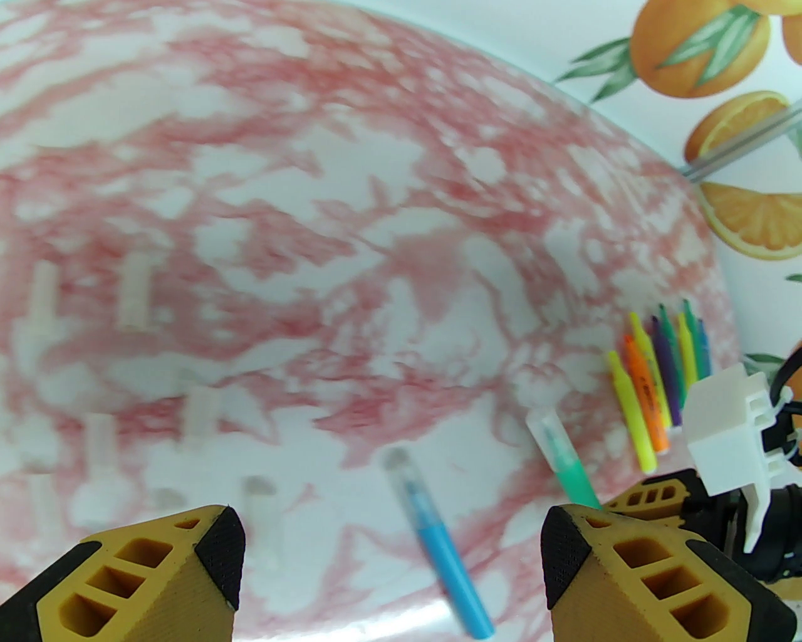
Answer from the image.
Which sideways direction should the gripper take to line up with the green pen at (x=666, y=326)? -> right
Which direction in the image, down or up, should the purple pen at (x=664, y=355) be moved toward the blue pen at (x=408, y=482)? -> down
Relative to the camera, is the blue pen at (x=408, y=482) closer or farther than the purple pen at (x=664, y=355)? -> closer
